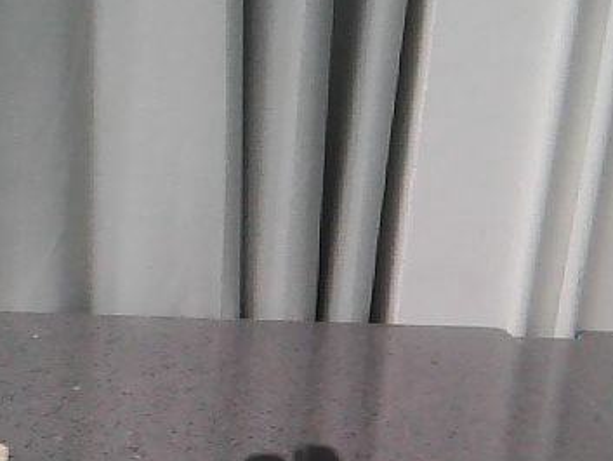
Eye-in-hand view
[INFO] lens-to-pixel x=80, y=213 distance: 758mm
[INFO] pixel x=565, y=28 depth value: 768mm
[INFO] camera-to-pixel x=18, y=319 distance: 735mm
